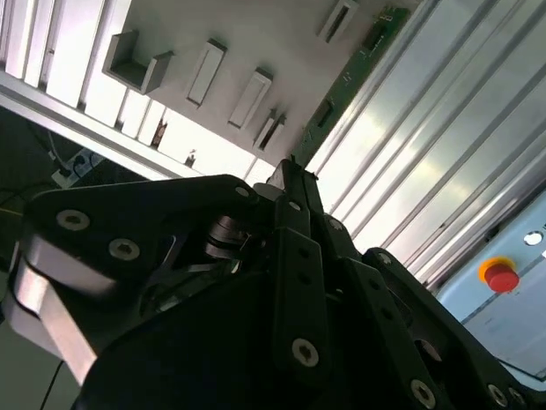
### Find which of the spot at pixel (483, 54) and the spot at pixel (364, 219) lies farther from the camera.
That would be the spot at pixel (364, 219).

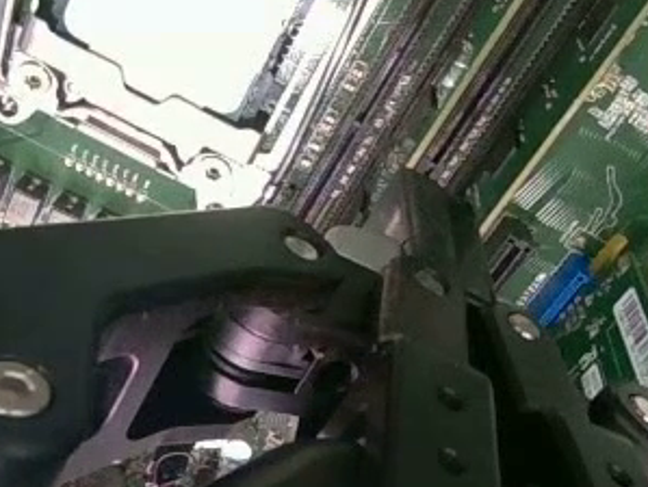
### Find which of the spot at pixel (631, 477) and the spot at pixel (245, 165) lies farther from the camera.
That would be the spot at pixel (245, 165).

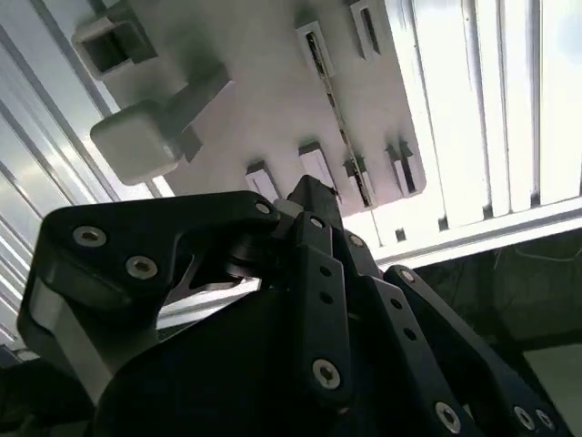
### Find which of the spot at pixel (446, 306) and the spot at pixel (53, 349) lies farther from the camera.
That would be the spot at pixel (446, 306).

